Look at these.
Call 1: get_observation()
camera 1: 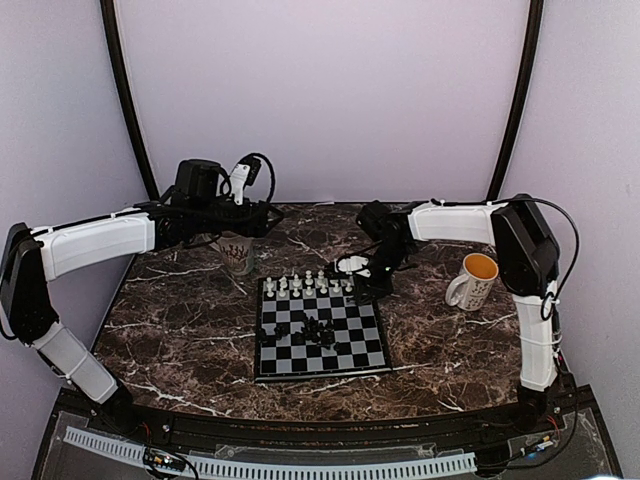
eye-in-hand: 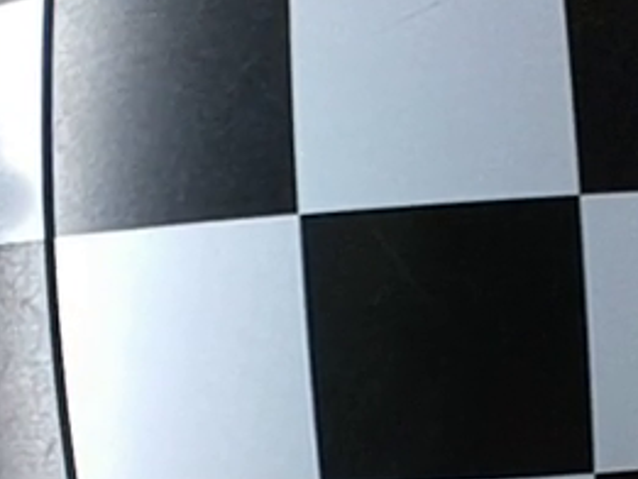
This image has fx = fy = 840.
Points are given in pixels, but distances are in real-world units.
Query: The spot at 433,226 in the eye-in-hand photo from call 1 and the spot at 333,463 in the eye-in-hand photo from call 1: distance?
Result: Roughly 2.9 centimeters.
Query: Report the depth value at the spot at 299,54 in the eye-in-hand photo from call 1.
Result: Roughly 9.6 centimeters.
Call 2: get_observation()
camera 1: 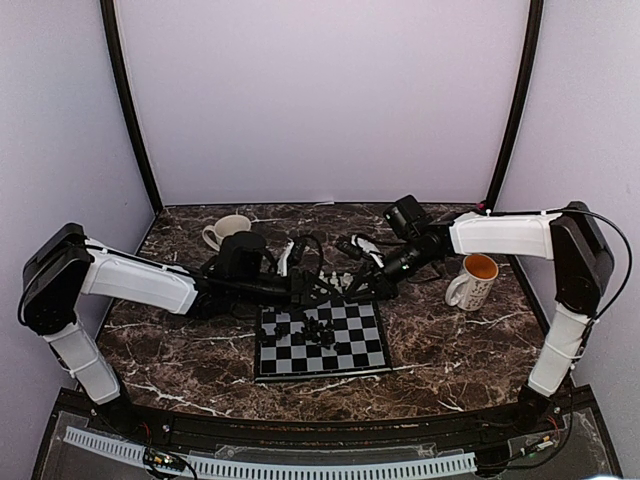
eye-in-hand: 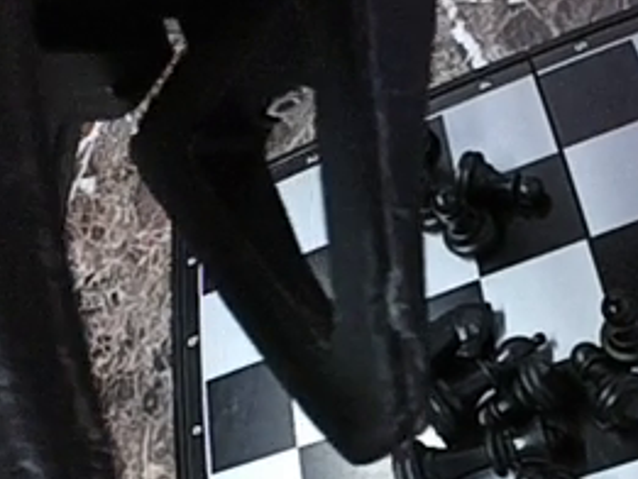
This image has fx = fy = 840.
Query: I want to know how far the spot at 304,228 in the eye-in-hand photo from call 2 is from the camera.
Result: Roughly 27.3 centimeters.
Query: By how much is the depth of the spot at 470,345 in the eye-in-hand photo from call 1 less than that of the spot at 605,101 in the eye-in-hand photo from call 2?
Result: 14.5 centimeters.
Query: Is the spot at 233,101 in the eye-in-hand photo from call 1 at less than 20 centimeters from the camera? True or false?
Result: True.
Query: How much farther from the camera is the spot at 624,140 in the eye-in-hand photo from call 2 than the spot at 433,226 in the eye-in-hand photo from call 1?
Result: 13.3 centimeters.
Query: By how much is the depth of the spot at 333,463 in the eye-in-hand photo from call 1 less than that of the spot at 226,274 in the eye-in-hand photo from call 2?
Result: 3.7 centimeters.
